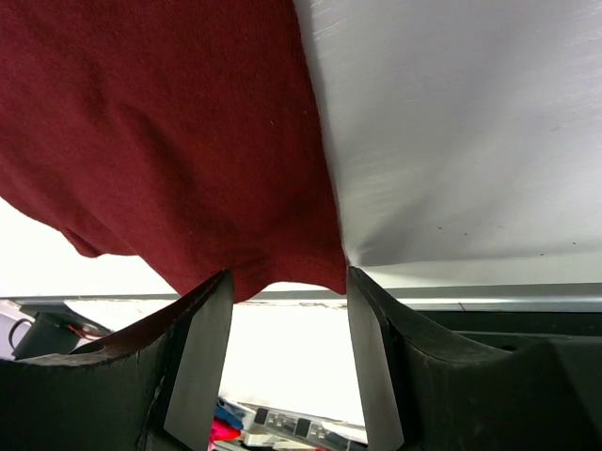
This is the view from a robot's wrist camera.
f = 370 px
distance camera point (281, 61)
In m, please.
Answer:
Approximately 0.084 m.
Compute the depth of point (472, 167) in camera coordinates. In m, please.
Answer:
It's 0.095 m away.
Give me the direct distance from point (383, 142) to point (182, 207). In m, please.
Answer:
roughly 0.079 m
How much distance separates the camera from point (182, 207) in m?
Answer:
Roughly 0.138 m.
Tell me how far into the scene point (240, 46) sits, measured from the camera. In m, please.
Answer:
0.083 m.
